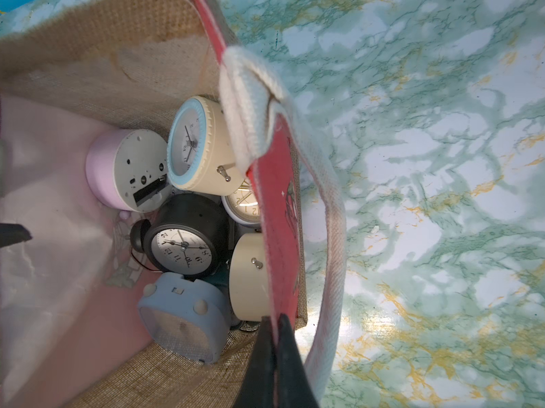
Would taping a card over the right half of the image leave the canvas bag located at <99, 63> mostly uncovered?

yes

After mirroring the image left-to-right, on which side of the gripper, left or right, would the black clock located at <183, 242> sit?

right

